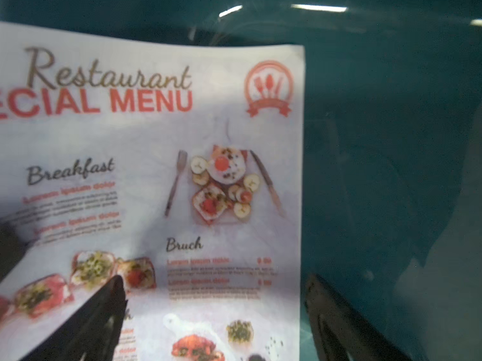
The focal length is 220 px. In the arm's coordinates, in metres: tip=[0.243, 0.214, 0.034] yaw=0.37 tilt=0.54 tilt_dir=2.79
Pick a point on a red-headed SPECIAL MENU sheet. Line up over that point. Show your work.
Red-headed SPECIAL MENU sheet: pixel (130, 149)
Going straight down, the gripper lands at: (222, 279)
Gap right in the picture ≈ -0.038 m
Gap up in the picture ≈ 0.058 m
Picture right, in the arm's axes = (cos(yaw), sin(yaw)) = (cos(0.37), sin(0.37)) = (0.932, 0.362)
Picture up, in the arm's axes = (-sin(yaw), cos(yaw)) = (-0.362, 0.932)
Move = gap right × picture right + gap up × picture up = -0.038 × (0.932, 0.362) + 0.058 × (-0.362, 0.932) = (-0.056, 0.040) m
Target = tip + move = (0.243, 0.214) + (-0.056, 0.040) = (0.187, 0.254) m
Distance to move = √((-0.056)² + 0.040²) = 0.069 m
Lined up to begin with (within 0.02 m)? 0.069 ≥ 0.02, so no
